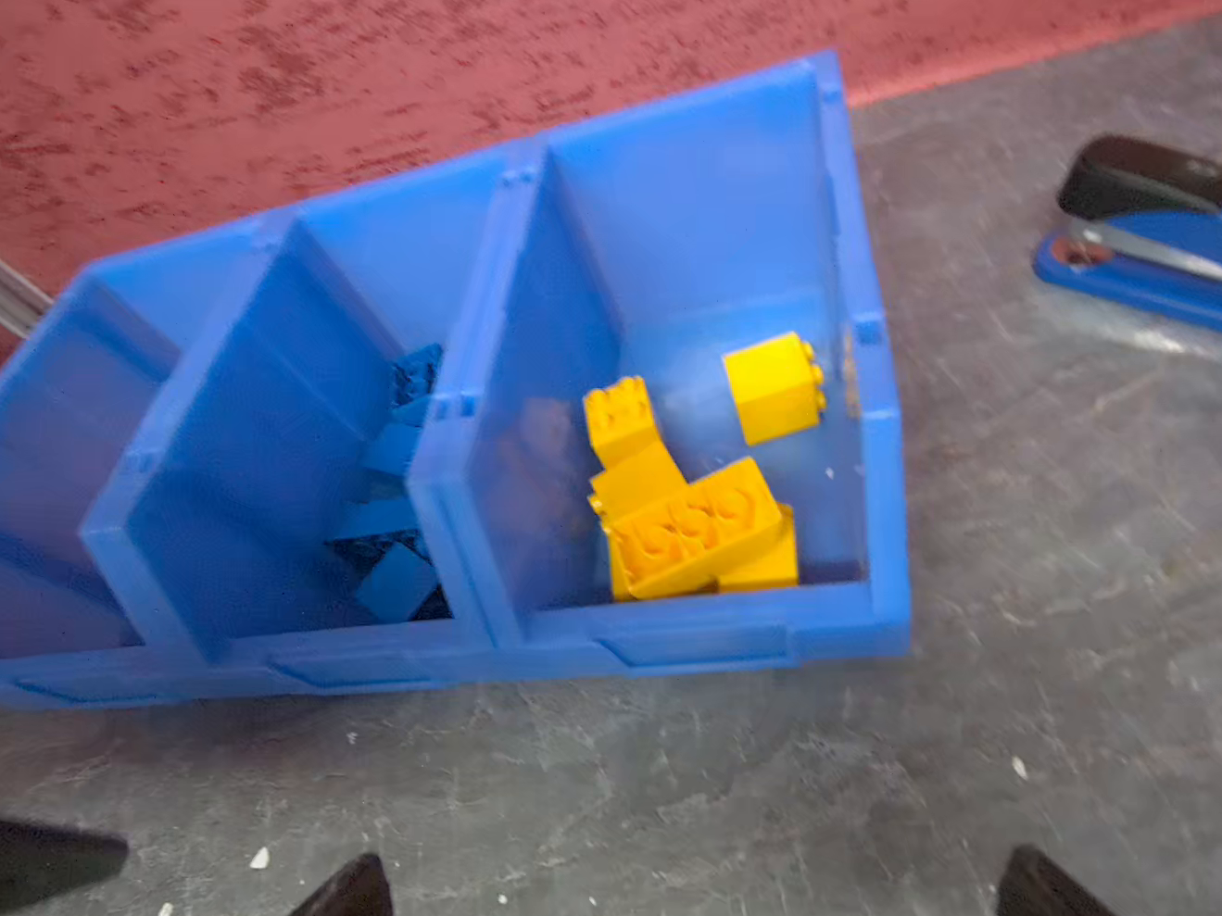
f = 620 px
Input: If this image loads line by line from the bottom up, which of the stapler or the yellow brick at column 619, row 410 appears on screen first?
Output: the yellow brick
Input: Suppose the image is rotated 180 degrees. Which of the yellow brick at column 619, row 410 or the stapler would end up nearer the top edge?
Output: the yellow brick
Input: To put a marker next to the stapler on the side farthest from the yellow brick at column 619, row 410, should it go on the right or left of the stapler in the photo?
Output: right
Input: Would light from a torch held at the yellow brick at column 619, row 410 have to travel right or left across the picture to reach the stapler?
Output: right
